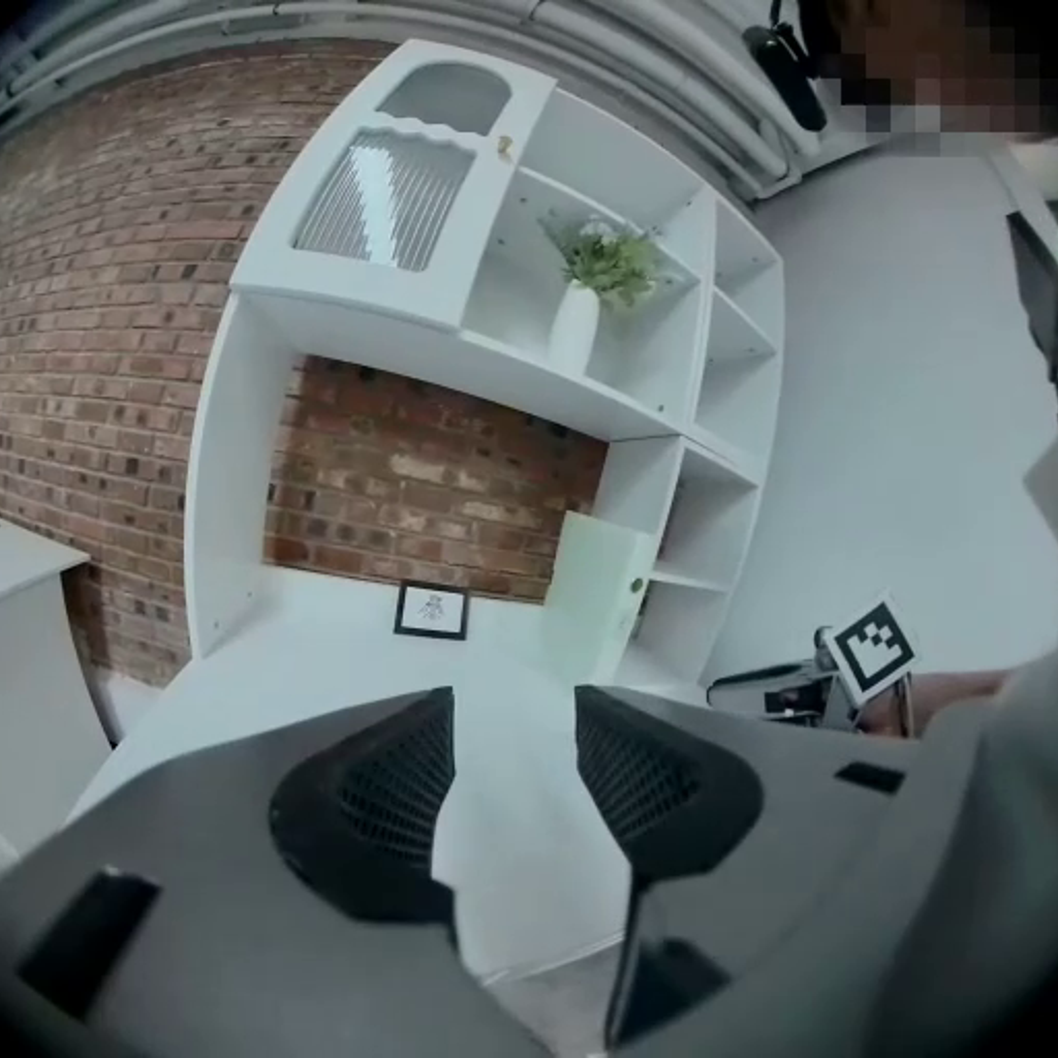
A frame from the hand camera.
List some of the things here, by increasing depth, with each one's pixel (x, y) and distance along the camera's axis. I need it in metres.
1. green plant: [618, 265]; 0.408 m
2. white vase: [573, 335]; 0.462 m
3. black framed picture: [422, 608]; 0.640 m

